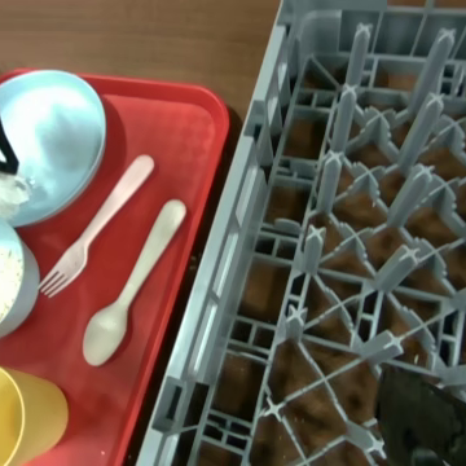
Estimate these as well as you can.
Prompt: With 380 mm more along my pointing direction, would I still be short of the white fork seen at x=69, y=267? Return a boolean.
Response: false

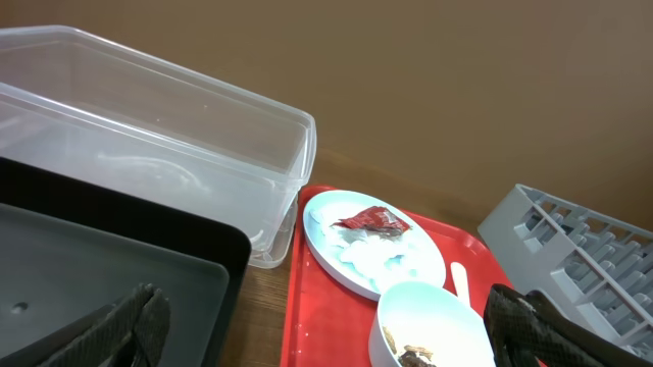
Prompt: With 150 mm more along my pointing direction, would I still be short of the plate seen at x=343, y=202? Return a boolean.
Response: true

